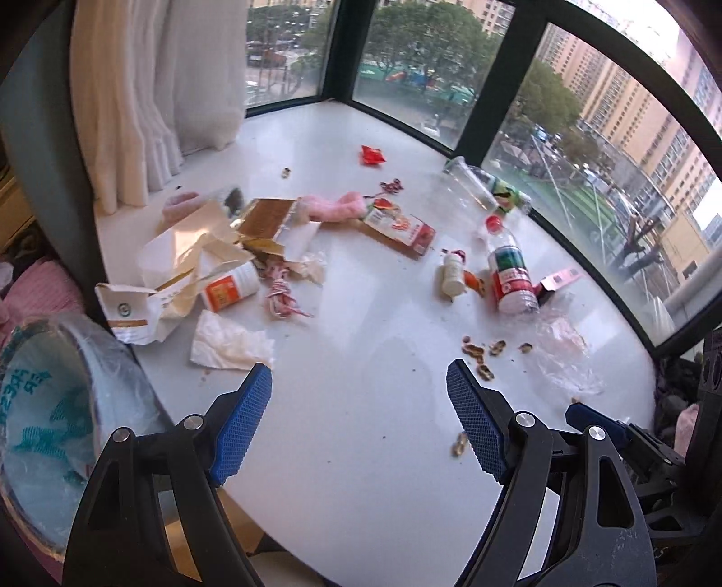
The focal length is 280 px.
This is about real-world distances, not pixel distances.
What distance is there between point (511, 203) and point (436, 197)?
0.183 m

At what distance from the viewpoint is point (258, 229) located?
0.334 m

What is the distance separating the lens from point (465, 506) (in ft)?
0.739

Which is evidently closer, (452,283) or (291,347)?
(291,347)

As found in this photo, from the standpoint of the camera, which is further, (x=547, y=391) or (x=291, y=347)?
(x=547, y=391)

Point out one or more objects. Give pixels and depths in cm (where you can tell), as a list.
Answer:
- torn paper bag (181, 271): 30.6 cm
- crumpled tissue (230, 343): 26.5 cm
- bag-lined bin (50, 429)
- small orange-labelled pill bottle (230, 289): 28.5 cm
- red-capped plastic water bottle (510, 271)
- glossy white desk (361, 452): 24.9 cm

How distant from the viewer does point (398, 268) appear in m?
0.396

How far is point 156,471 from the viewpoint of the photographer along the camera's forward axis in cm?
5.4

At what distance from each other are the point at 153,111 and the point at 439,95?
0.666 m

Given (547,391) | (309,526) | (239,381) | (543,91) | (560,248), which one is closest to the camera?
(309,526)

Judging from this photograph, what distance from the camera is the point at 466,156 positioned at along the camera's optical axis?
2.033ft

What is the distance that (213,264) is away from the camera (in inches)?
9.01

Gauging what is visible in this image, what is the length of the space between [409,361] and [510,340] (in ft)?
0.562

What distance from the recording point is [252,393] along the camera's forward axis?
92 mm

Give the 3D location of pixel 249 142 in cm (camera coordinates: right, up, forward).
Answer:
(-24.7, 34.2, 52.7)

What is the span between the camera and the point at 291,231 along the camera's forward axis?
34.3 centimetres

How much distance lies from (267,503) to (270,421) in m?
0.088

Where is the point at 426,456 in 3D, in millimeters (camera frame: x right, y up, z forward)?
(73, -176, 256)
